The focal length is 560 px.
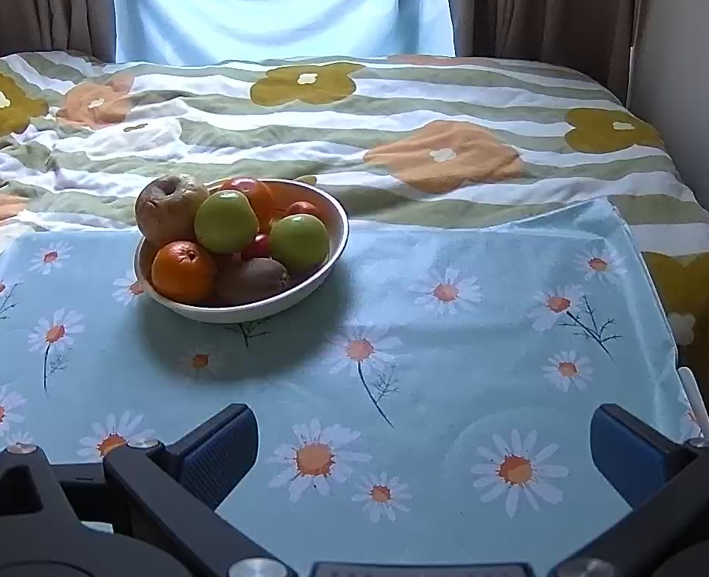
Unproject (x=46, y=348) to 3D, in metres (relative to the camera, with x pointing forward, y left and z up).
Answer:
(0.456, 0.284, -0.055)

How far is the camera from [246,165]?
41.04 inches

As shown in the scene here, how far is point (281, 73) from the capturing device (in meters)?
1.324

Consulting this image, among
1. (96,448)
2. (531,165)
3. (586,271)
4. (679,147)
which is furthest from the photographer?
(679,147)

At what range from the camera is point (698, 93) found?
41.04 inches

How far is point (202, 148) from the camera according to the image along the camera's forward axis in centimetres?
111.5

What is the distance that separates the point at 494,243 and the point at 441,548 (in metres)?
0.308

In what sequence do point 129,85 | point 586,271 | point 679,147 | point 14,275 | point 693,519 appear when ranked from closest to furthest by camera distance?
point 693,519 < point 586,271 < point 14,275 < point 679,147 < point 129,85

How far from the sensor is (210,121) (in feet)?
3.886

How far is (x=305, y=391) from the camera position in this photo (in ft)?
1.347

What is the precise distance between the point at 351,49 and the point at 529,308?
1.455m

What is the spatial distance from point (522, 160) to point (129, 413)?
32.45 inches

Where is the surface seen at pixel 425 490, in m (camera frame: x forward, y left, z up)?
(0.341, -0.043, -0.130)

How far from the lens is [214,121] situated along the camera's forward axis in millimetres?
1186

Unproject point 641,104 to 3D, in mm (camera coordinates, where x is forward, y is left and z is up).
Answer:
(1358, -792, 519)

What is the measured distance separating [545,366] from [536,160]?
2.239ft

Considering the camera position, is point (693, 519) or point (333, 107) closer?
point (693, 519)

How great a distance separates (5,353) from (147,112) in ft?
3.106

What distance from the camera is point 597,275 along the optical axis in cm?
48.4

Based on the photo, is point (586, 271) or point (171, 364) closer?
point (171, 364)

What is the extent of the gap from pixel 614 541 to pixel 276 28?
1824 mm

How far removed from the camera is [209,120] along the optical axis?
1185mm

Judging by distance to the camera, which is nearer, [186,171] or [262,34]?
[186,171]
